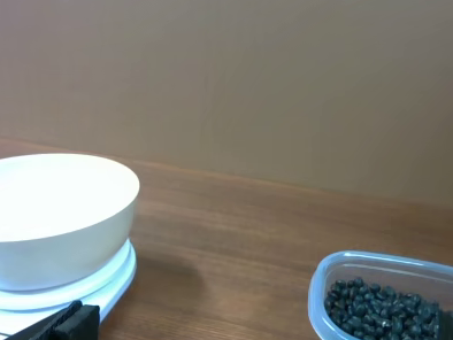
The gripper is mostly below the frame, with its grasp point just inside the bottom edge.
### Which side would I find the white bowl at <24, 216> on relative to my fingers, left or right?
left

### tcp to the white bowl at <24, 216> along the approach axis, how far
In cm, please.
26.0

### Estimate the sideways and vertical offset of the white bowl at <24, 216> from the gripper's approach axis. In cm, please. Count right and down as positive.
(-25.0, 10.9)

